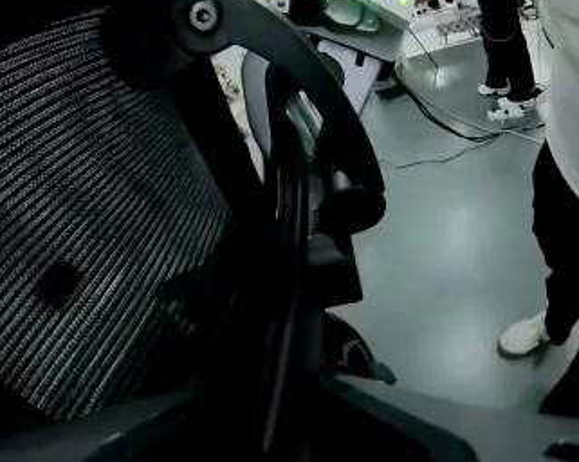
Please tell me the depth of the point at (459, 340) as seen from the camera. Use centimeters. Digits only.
93
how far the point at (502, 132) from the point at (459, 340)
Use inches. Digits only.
55
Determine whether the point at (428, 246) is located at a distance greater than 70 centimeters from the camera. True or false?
True.
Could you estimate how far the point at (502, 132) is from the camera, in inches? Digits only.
59
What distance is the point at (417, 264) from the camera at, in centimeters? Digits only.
125
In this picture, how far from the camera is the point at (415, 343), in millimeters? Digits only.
1013
